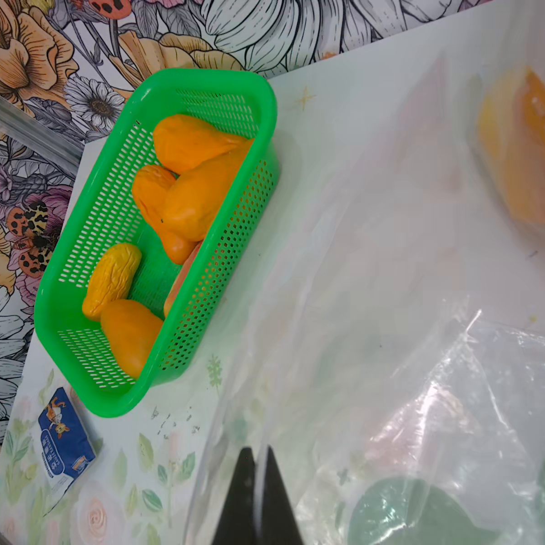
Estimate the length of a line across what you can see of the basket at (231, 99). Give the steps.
Real size ~ 36.5 cm
Opposite edges: (78, 395), (235, 72)
Size in pixels = sqrt((235 - 78)**2 + (395 - 72)**2) = 359 px
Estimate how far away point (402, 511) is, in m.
0.246
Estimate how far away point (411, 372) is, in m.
0.266
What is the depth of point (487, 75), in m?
0.291
